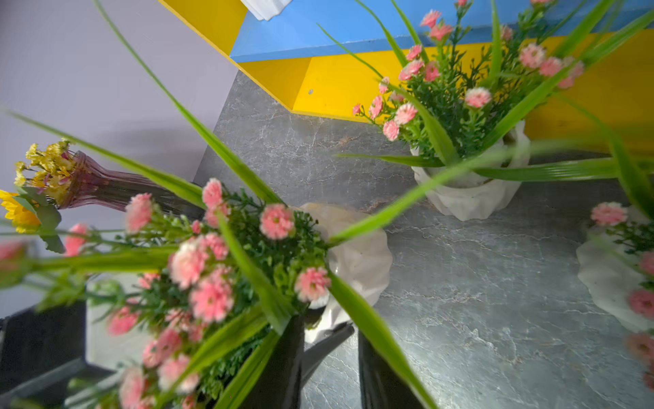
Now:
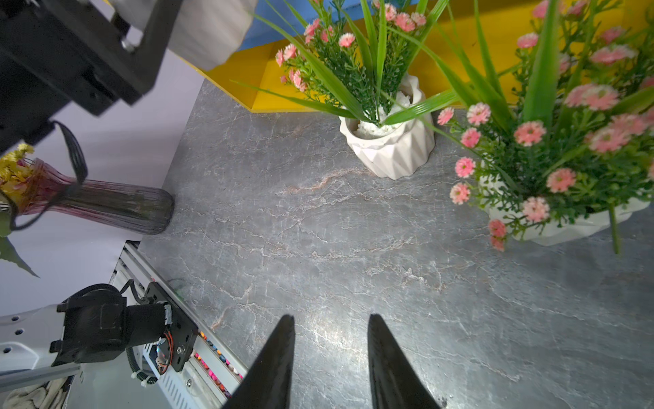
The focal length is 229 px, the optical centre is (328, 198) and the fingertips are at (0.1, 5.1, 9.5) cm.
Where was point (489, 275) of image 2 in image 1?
[583, 362]
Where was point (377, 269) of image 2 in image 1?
[435, 321]
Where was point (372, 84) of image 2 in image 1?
[484, 140]
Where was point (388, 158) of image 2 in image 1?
[469, 208]
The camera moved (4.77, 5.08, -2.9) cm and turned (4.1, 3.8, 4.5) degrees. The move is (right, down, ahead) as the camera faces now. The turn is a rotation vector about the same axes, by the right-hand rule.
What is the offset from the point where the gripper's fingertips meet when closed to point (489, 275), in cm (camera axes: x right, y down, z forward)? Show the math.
Same point in image 1: (583, 362)
Lens distortion: small
With the camera's turn undone = (583, 362) rotated by (-4.1, -3.8, -4.5) degrees = (575, 355)
Shift in x = 575 - 489 = 86 px
Pixels from centre = 575 - 328 = 247 px
Depth = (focal length * move right - pixels from centre * move ahead) / shift = (229 * 4.77 - 247 * (-2.9)) / 86 = (1092.33 - (-716.3)) / 86 = 1808.63 / 86 = 21.0 cm
Right of the camera ~ 14.7 cm
Down from the camera ~ 6.6 cm
From the fingertips = (right, down, depth) - fingertips = (14.7, 6.6, 21.0) - (0.1, 5.1, 9.5) = (14.6, 1.5, 11.5) cm
Is that point where the fingertips would close? no
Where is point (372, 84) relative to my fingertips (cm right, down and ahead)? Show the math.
Same point in image 1: (484, 140)
Lens distortion: small
With the camera's turn undone = (484, 140) rotated by (-4.1, -3.8, -4.5) degrees = (456, 148)
Shift in x = 456 - 372 = 84 px
Pixels from centre = 456 - 328 = 128 px
Depth = (focal length * move right - pixels from centre * move ahead) / shift = (229 * 4.77 - 128 * (-2.9)) / 84 = (1092.33 - (-371.2)) / 84 = 1463.53 / 84 = 17.4 cm
Right of the camera ~ 3.3 cm
Down from the camera ~ -8.1 cm
From the fingertips = (right, down, depth) - fingertips = (3.3, -8.1, 17.4) - (0.1, 5.1, 9.5) = (3.2, -13.2, 7.9) cm
Is that point where the fingertips would close? no
